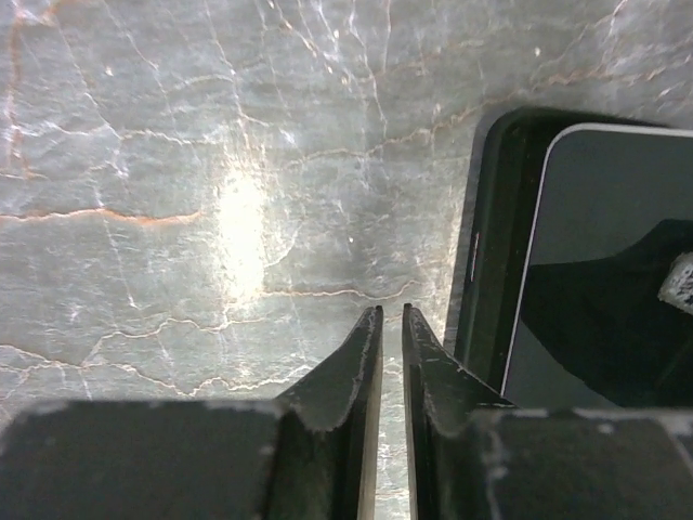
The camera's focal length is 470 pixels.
The range from the camera to the point at column 262, row 121 is 16.2 cm.
The range from the camera to the point at column 324, row 168 is 16.5 cm.
The range from the camera to the point at column 23, row 182 is 16.8 cm.
